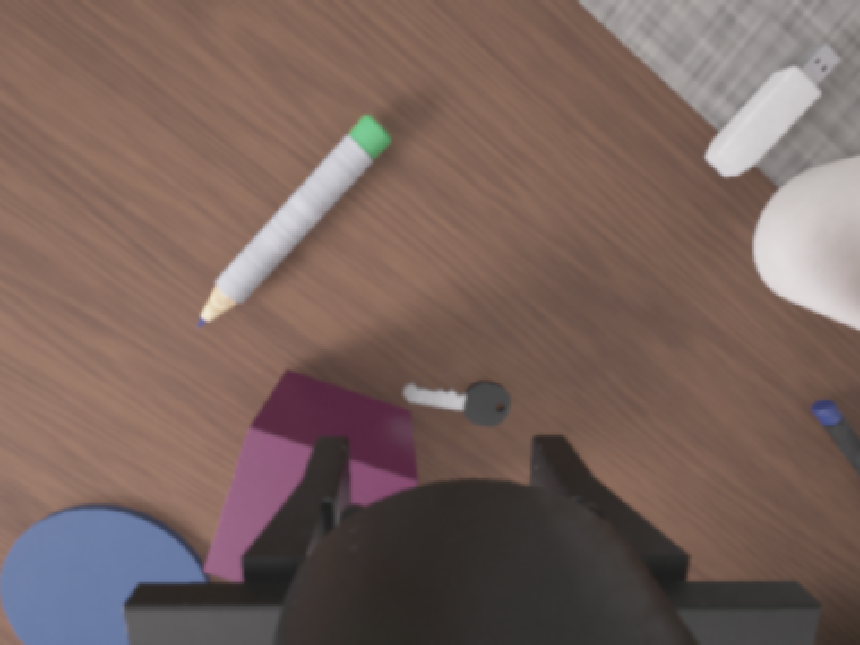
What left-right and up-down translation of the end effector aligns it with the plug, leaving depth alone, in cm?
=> 11.8 centimetres to the right and 9.8 centimetres up
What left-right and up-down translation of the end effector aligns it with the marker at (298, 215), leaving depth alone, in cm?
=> 4.7 centimetres to the left and 6.4 centimetres up
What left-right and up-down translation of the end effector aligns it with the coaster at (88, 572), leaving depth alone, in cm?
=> 14.9 centimetres to the left and 9.2 centimetres down
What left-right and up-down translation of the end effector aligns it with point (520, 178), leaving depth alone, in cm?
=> 3.5 centimetres to the right and 7.8 centimetres up
